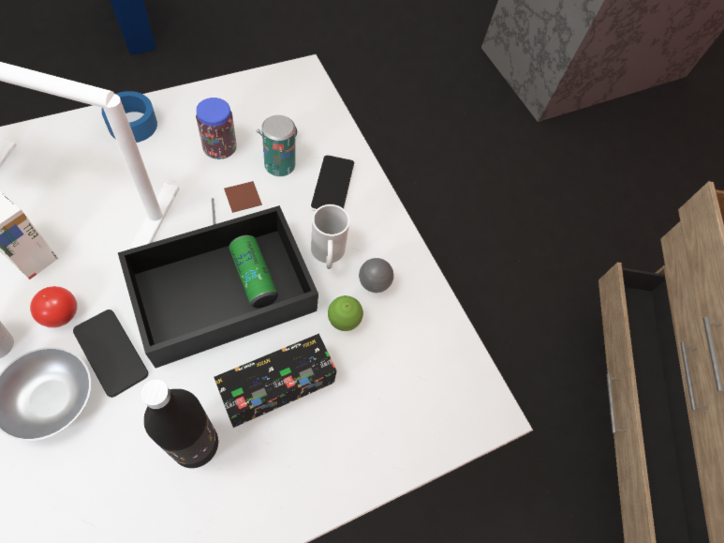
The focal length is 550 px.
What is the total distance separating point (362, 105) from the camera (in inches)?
86.26

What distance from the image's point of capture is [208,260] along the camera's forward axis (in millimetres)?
1060

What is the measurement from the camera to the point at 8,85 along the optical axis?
2045 millimetres

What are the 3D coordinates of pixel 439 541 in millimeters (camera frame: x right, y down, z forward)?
(207, 718, 1477)

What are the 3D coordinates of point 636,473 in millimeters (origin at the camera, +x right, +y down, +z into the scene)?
(685, 502, 1386)

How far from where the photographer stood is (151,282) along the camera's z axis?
3.363 feet

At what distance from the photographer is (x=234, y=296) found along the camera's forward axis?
3.380 ft

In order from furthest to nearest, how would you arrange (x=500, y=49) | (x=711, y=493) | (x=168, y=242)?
(x=500, y=49), (x=711, y=493), (x=168, y=242)

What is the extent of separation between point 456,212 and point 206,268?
1157 mm

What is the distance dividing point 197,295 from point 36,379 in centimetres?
29.1

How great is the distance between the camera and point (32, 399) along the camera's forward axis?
904 millimetres

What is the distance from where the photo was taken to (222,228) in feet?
3.346

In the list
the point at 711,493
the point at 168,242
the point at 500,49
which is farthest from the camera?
the point at 500,49

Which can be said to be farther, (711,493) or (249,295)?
(711,493)

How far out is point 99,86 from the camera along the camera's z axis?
6.857ft

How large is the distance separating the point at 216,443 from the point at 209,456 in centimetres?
2.4

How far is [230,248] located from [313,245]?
15.5cm

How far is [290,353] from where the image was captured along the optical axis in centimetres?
92.1

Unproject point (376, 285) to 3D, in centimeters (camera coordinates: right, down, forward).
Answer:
(2.8, 2.6, 102.2)

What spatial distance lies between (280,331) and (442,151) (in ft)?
4.369

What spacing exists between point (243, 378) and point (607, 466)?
1.229m

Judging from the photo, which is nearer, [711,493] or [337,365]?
[337,365]
